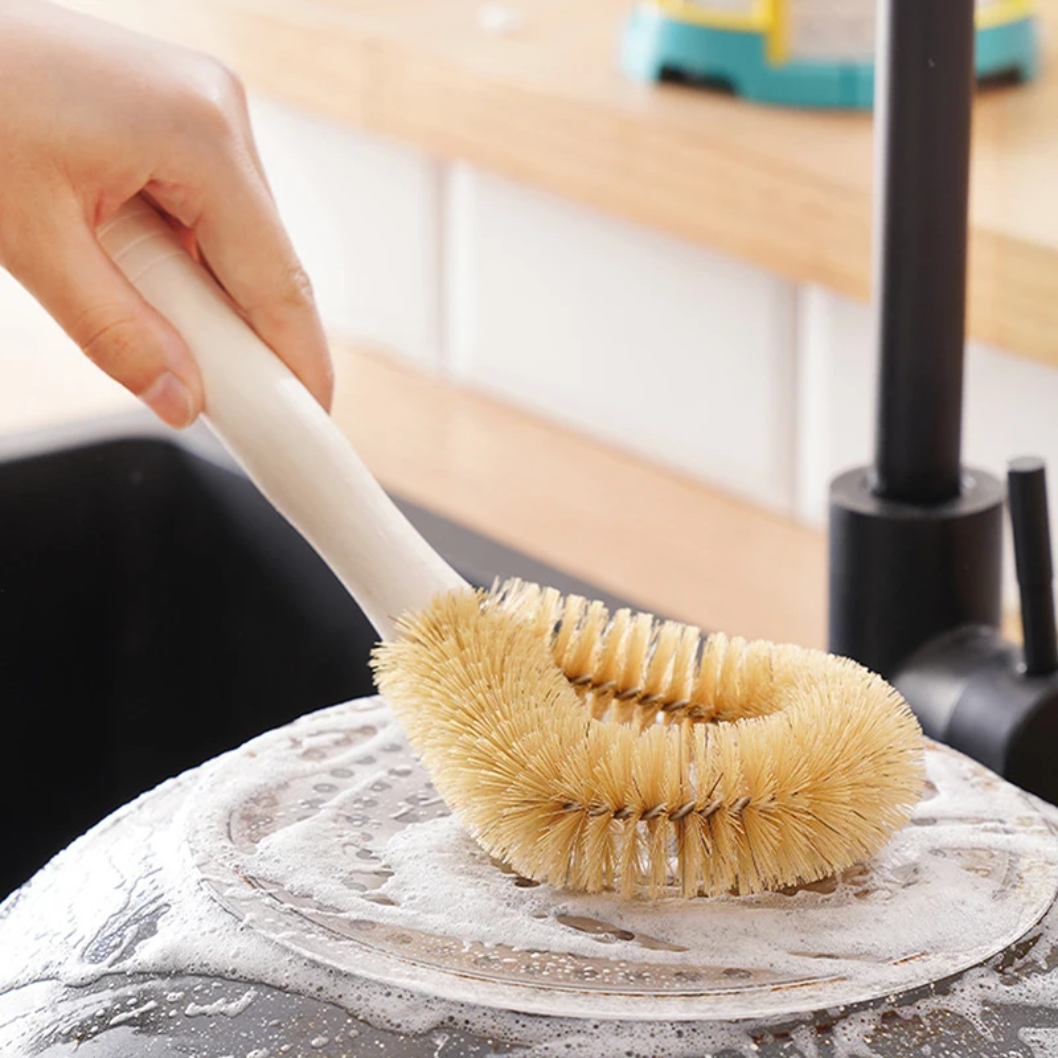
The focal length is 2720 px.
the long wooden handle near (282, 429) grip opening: 2.2 cm
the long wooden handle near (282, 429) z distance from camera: 60.7 cm
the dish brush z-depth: 59.7 cm
